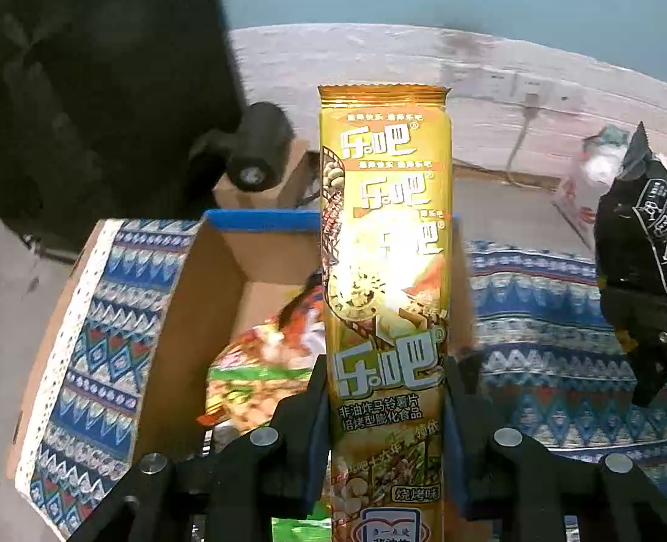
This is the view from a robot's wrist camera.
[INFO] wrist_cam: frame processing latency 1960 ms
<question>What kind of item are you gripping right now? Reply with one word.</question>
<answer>Snack</answer>
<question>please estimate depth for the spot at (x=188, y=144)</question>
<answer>0.740 m</answer>
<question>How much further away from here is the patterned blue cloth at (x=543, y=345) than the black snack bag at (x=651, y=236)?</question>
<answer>0.191 m</answer>
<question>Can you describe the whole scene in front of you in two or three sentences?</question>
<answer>An open cardboard box with colourful packets inside sits in the middle, with blue patterned cloth on both sides of it. A tall gold packet is held upright between black gripper fingers in front of the box, and a black bag is at the right. Behind them is a wall that is pale below and blue above, with something large and black at the upper left.</answer>
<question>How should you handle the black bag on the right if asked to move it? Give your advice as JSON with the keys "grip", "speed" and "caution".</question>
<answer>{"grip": "light", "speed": "slow", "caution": "avoid crushing or tearing the bag"}</answer>
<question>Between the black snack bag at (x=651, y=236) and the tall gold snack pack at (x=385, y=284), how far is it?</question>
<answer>0.131 m</answer>
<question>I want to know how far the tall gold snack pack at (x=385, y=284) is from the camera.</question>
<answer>0.098 m</answer>
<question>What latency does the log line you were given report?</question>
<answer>The log line reports a latency of 1960 ms.</answer>
